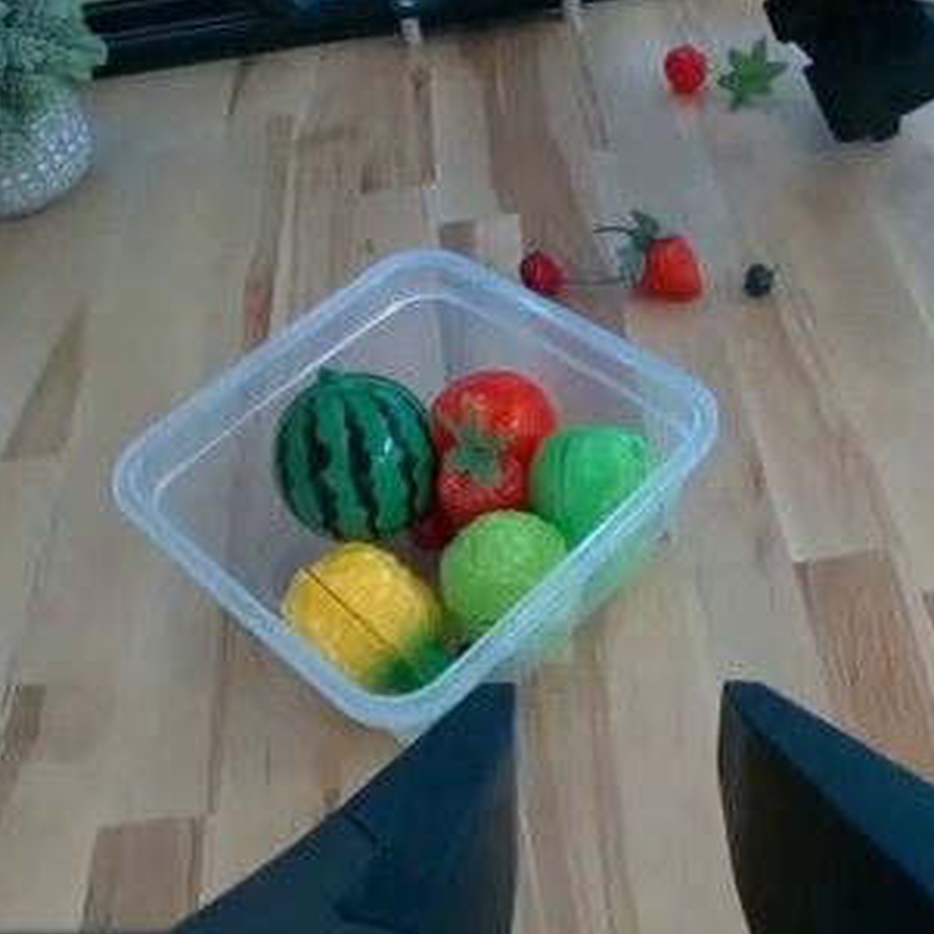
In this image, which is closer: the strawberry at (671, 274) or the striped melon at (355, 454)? The striped melon is nearer the lens.
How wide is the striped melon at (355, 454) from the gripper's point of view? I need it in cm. About 5.8 centimetres across.
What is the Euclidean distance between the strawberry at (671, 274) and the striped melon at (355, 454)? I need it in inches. They're about 8.2 inches apart.
